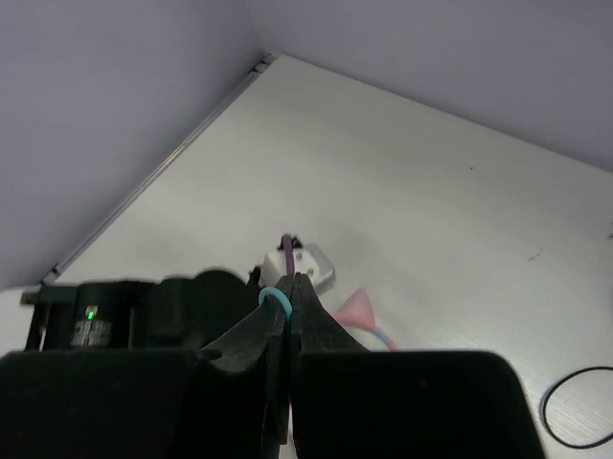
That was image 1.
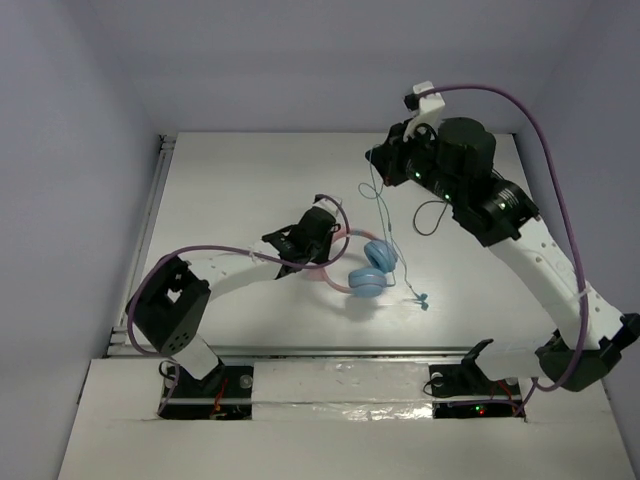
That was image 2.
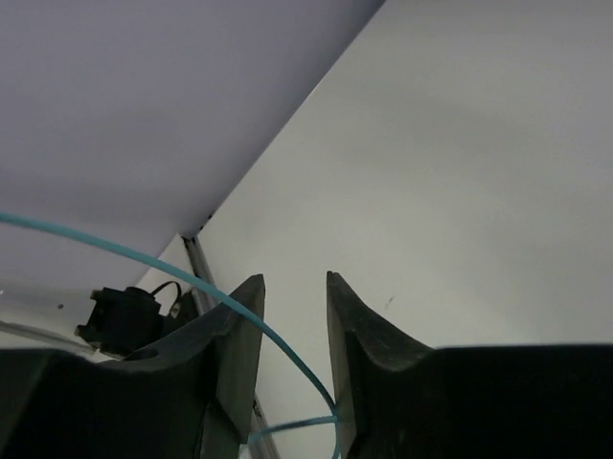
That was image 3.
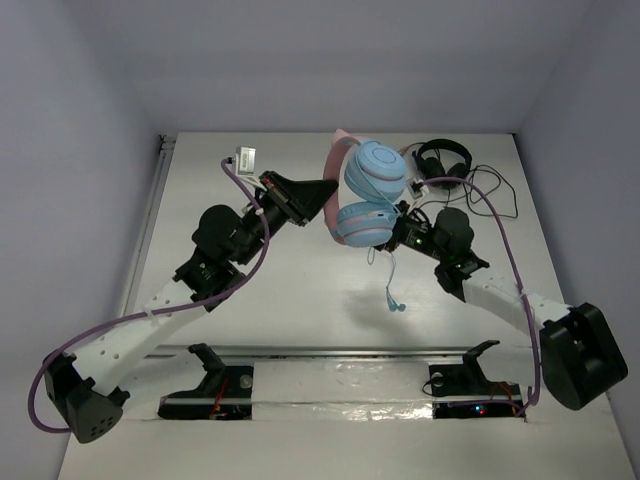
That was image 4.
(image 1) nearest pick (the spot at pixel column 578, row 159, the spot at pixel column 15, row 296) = The spot at pixel column 578, row 159.
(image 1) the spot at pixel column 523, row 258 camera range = 53.3 centimeters.
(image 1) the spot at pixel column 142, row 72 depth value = 70.1 centimeters.
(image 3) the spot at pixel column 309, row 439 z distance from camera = 35.7 centimeters.
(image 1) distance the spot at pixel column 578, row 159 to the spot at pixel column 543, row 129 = 7.2 centimeters.
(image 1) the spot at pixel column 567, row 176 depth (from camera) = 57.6 centimeters.
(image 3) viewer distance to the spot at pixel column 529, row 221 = 31.4 centimeters.
